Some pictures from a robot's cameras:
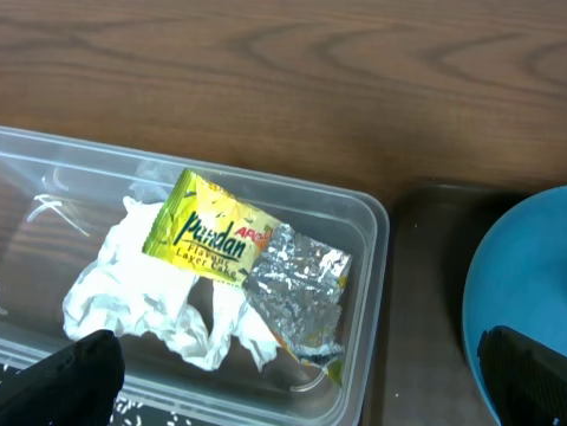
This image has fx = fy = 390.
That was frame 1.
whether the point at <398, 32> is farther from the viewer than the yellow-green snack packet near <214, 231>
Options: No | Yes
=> Yes
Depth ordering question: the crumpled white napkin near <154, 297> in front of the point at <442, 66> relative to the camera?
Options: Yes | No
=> Yes
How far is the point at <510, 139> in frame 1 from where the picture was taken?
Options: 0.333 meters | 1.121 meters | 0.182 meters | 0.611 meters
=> 0.333 meters
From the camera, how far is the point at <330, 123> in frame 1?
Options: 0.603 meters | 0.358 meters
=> 0.358 meters
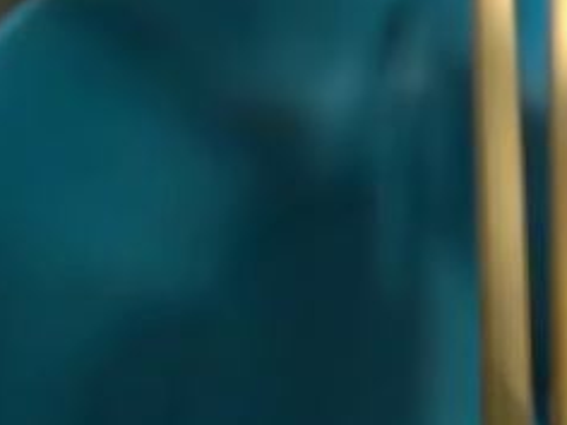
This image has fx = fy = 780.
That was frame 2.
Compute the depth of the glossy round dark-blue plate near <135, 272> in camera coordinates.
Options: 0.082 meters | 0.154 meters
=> 0.154 meters
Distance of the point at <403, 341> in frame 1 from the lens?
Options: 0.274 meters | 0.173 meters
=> 0.274 meters
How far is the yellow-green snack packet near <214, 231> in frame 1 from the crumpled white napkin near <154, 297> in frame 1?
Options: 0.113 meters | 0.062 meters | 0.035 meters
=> 0.062 meters
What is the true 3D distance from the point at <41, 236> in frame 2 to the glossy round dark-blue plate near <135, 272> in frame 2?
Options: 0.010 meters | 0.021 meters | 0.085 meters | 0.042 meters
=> 0.021 meters
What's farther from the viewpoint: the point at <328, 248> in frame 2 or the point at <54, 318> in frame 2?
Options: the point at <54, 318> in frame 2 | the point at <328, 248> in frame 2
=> the point at <328, 248> in frame 2
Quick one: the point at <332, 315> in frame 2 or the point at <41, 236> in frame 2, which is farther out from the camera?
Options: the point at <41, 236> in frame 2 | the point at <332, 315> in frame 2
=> the point at <332, 315> in frame 2
